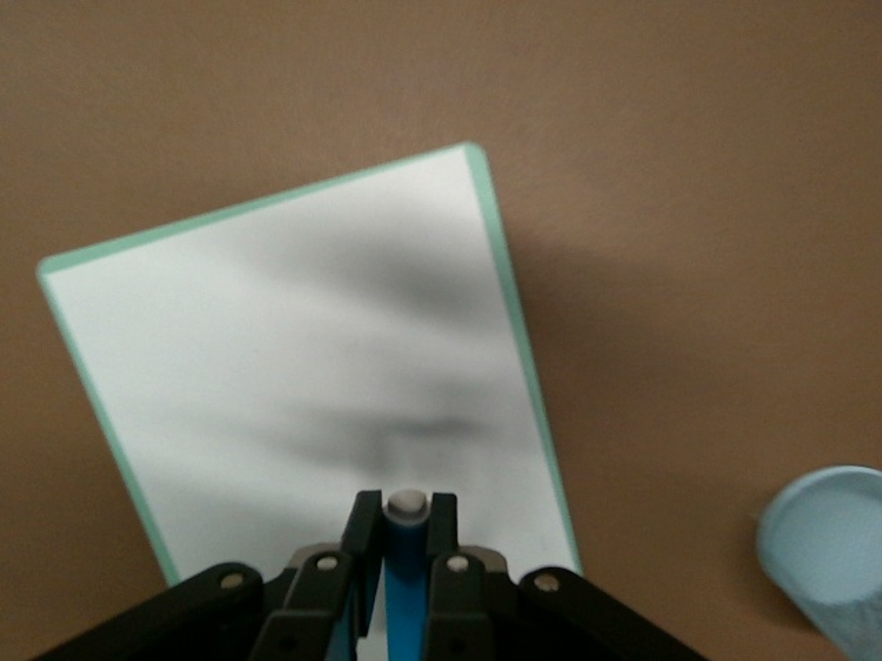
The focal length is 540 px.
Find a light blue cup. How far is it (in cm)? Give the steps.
Pixel: (834, 550)
Endpoints: (819, 470), (819, 630)
Size in pixels = 630 - 470 = 160 px
True size ~ 8.5 cm
Distance = focal length * true size / size in pixels = 540 * 8.5 / 160 = 28.7 cm
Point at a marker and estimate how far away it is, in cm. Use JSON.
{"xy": [408, 591], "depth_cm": 15.9}
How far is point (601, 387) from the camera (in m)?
0.27
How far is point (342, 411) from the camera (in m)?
0.27
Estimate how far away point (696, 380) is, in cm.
26.9
